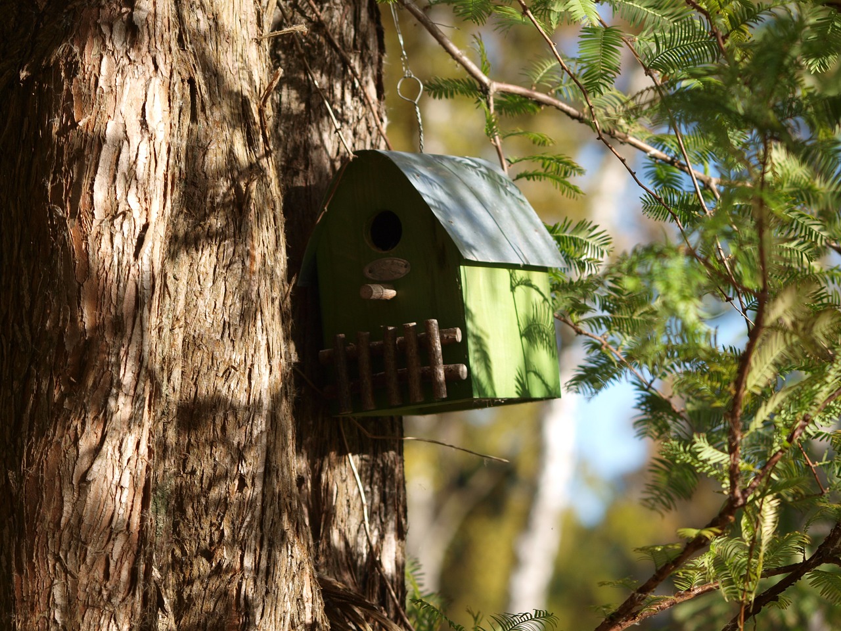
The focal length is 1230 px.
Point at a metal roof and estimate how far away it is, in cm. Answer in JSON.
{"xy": [464, 210], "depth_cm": 99.6}
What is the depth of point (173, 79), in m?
0.867
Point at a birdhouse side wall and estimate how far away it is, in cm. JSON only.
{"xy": [510, 333], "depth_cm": 101.0}
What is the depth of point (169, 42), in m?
0.869
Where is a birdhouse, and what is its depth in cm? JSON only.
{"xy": [431, 287], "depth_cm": 98.3}
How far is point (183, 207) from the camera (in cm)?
88.6
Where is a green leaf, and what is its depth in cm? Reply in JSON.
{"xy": [600, 56], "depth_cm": 98.6}
